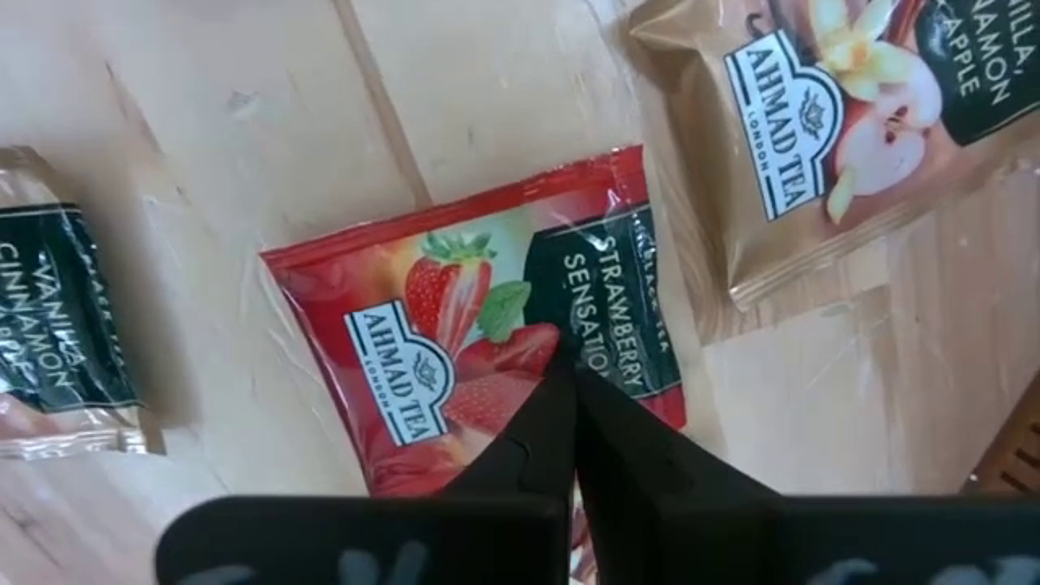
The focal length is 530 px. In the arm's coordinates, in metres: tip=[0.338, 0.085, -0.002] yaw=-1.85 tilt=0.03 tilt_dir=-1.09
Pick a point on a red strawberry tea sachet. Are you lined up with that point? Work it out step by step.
Red strawberry tea sachet: at (472, 332)
Where the gripper would land: (569, 367)
Gap right in the image ≈ -0.021 m
Gap up in the image ≈ 0.011 m
Image right, in the arm's axes = (cos(yaw), sin(yaw)) = (cos(-1.85), sin(-1.85)) = (-0.276, -0.961)
Image up, in the arm's axes = (-sin(yaw), cos(yaw)) = (0.961, -0.276)
Move = gap right × image right + gap up × image up = -0.021 × (-0.276, -0.961) + 0.011 × (0.961, -0.276) = (0.016, 0.017) m
Target = tip + move = (0.338, 0.085) + (0.016, 0.017) = (0.354, 0.102) m
Distance to move = √(0.016² + 0.017²) = 0.023 m
Lined up (within 0.02 m)? 0.023 ≥ 0.02, so no
